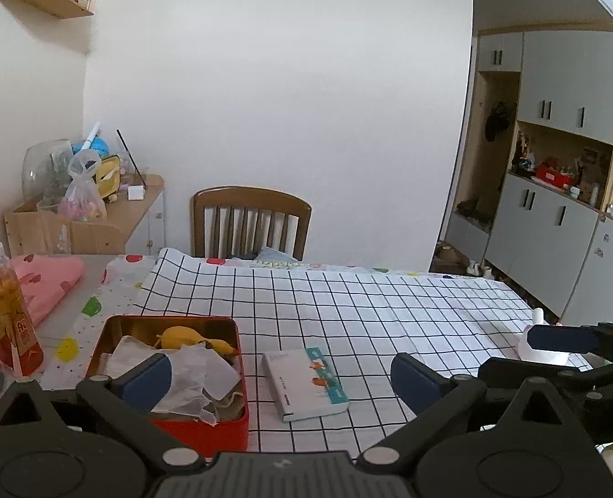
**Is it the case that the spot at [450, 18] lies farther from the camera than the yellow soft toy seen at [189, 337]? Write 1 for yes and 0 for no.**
1

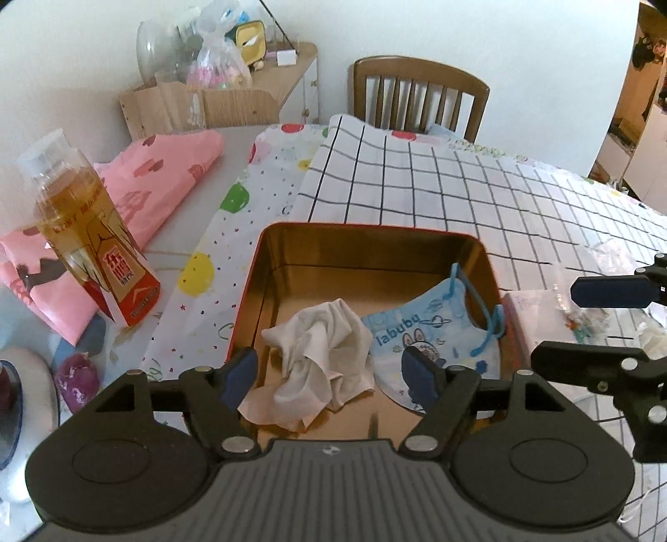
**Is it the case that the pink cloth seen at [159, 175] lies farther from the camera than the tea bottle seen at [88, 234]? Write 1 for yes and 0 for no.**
1

